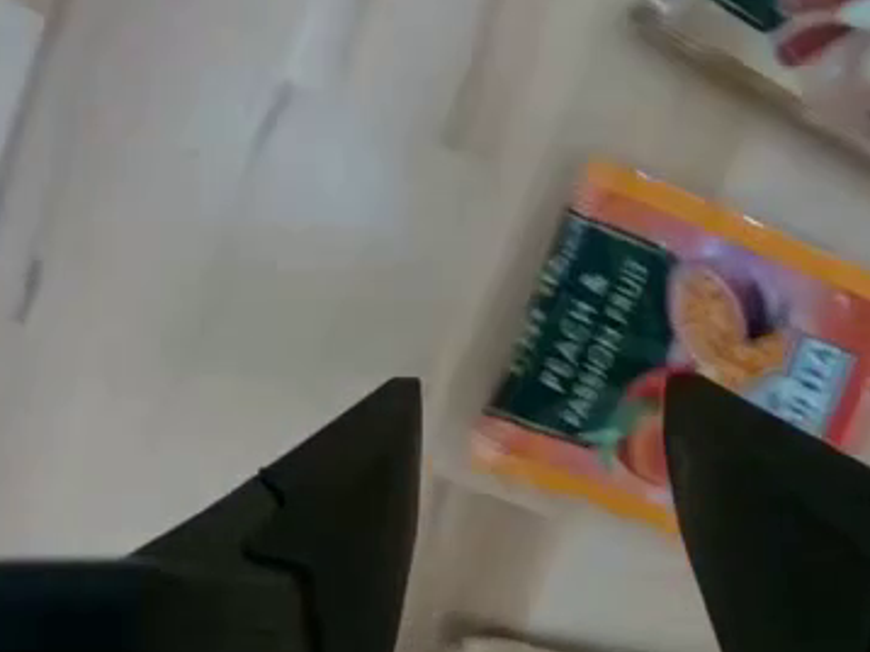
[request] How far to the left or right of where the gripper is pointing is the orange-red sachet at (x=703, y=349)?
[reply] right 0.034 metres
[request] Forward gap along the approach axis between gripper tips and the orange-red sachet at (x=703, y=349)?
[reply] about 0.043 metres
